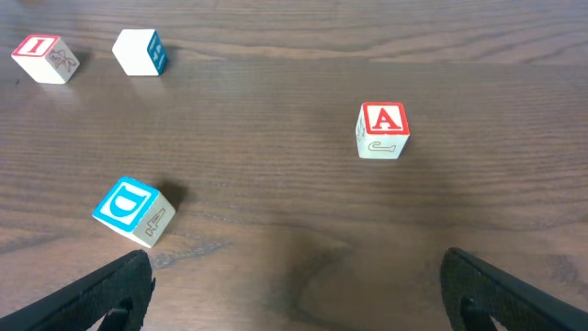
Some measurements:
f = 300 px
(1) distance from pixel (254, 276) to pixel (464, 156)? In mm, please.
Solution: 176 millimeters
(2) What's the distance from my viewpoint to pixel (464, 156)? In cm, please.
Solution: 22.5 centimeters
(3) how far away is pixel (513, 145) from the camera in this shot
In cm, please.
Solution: 22.9 centimeters
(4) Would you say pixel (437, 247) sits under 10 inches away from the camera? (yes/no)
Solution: yes
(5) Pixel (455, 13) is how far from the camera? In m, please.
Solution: 0.320 meters
